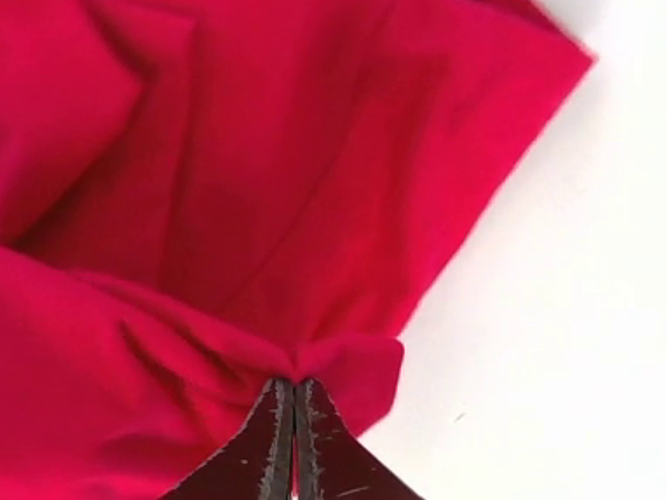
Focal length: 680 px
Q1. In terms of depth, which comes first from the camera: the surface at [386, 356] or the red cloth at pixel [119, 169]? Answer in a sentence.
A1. Of the red cloth at pixel [119, 169] and the surface at [386, 356], the one nearer the lens is the surface at [386, 356].

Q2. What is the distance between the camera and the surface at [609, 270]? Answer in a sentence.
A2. From the viewpoint of this photo, the surface at [609, 270] is 8.9 inches away.

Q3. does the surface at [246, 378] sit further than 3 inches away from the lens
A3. yes

